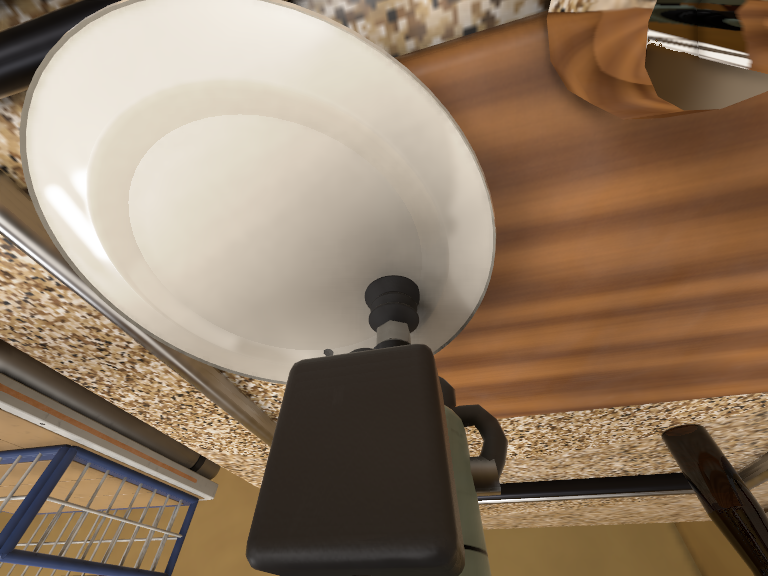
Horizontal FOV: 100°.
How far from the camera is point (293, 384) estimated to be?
0.066 meters

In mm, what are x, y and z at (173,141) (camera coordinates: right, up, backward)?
(-62, 43, -95)

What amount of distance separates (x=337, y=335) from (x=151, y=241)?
0.275ft

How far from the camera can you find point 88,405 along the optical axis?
1.420 feet

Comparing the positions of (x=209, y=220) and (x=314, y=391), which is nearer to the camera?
(x=314, y=391)

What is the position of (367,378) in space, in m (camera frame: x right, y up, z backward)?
(-0.003, -0.018, -0.062)

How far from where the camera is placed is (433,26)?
5.89 inches

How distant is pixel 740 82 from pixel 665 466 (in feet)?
2.292

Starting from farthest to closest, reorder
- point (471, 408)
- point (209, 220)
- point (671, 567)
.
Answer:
point (671, 567) → point (209, 220) → point (471, 408)

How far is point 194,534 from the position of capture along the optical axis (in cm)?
172.0

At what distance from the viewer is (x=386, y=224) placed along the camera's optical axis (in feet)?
0.368

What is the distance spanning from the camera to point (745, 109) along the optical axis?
0.501 ft

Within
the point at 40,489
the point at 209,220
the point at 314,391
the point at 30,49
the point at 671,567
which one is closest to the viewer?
the point at 314,391

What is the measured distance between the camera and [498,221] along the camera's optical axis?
196 mm

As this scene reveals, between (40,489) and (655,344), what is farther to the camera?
(40,489)

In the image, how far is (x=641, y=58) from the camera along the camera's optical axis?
0.097 m

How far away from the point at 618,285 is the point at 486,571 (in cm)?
23.2

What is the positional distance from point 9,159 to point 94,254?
0.510 ft

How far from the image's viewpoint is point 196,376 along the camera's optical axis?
1.061 feet

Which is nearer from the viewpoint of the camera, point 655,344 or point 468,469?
point 468,469

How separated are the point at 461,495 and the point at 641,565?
186.5 centimetres

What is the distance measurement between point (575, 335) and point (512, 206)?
0.149 metres

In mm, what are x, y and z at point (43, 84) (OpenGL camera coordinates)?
(-87, 52, -82)
